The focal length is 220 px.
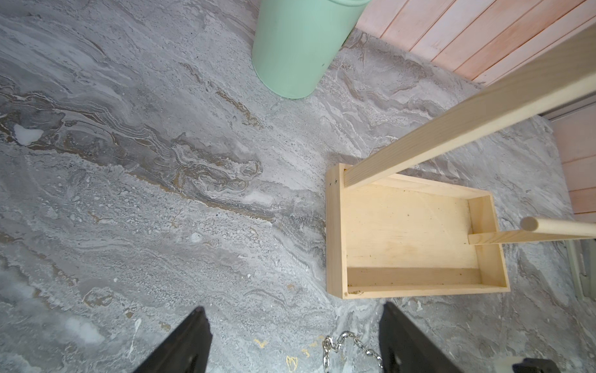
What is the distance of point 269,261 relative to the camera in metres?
0.255

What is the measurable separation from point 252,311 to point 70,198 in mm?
207

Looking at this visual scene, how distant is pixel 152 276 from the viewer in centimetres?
21.1

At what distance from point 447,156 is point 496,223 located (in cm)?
12.8

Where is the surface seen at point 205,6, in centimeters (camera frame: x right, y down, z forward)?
(-12.8, -23.4, 30.2)

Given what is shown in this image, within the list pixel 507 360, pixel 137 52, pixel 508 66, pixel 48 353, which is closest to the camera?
pixel 48 353

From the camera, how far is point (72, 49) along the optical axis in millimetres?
231

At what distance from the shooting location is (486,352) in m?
0.342

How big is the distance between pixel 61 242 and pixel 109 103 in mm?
138

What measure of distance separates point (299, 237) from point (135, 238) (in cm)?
17.6

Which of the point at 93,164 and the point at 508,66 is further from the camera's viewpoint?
the point at 508,66

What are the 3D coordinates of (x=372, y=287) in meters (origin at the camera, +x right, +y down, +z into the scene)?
(0.097, 0.125, 0.289)

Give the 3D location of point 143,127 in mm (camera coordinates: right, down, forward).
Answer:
(-171, -60, 238)

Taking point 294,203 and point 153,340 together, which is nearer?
point 153,340

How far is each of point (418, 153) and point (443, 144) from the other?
0.020m

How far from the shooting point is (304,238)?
277 millimetres

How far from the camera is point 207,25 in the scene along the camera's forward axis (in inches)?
11.65

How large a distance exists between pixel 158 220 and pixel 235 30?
0.262 meters

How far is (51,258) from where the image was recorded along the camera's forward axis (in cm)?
18.8

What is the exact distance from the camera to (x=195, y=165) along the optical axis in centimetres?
24.9

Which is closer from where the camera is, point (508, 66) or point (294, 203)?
point (294, 203)

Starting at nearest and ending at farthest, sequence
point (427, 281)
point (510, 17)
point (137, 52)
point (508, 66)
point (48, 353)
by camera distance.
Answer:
point (48, 353), point (137, 52), point (427, 281), point (510, 17), point (508, 66)

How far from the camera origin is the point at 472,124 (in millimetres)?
141
